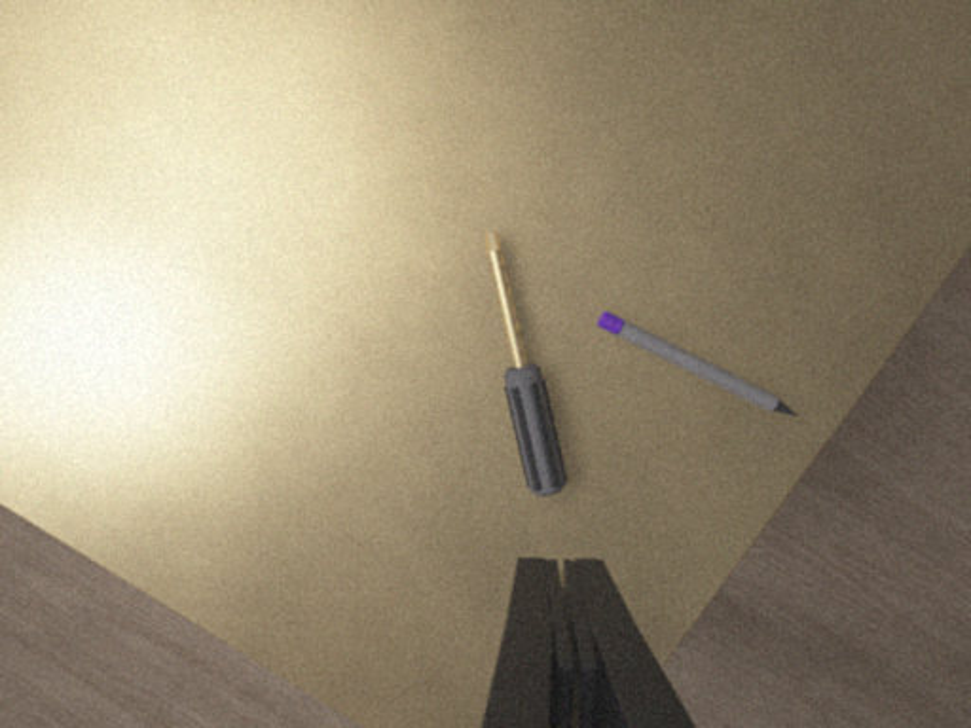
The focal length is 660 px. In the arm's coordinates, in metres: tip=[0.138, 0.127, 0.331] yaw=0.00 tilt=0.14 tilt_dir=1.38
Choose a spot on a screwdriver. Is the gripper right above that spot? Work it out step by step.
Screwdriver: at (528, 395)
Going straight down, the gripper lands at: (501, 377)
Gap right in the picture ≈ 0.014 m
Gap up in the picture ≈ -0.007 m
Picture right, in the arm's axes = (cos(yaw), sin(yaw)) = (cos(0.00), sin(0.00)) = (1.000, 0.000)
Picture up, in the arm's axes = (-sin(yaw), cos(yaw)) = (0.000, 1.000)
Move = gap right × picture right + gap up × picture up = 0.014 × (1.000, 0.000) + (-0.007) × (0.000, 1.000) = (0.014, -0.007) m
Goal = tip + move = (0.138, 0.127) + (0.014, -0.007) = (0.152, 0.120) m
Distance to move = √(0.014² + (-0.007)²) = 0.016 m
Lined up (within 0.02 m)? 0.016 < 0.02, so yes
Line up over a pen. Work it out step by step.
Pen: at (693, 363)
Going straight down, the gripper lands at: (501, 377)
Gap right in the picture ≈ 0.110 m
Gap up in the picture ≈ 0.011 m
Picture right, in the arm's axes = (cos(yaw), sin(yaw)) = (cos(0.00), sin(0.00)) = (1.000, 0.000)
Picture up, in the arm's axes = (-sin(yaw), cos(yaw)) = (0.000, 1.000)
Move = gap right × picture right + gap up × picture up = 0.110 × (1.000, 0.000) + 0.011 × (0.000, 1.000) = (0.110, 0.011) m
Goal = tip + move = (0.138, 0.127) + (0.110, 0.011) = (0.248, 0.138) m
Distance to move = √(0.110² + 0.011²) = 0.111 m
Lined up to begin with (within 0.02 m)? 0.111 ≥ 0.02, so no
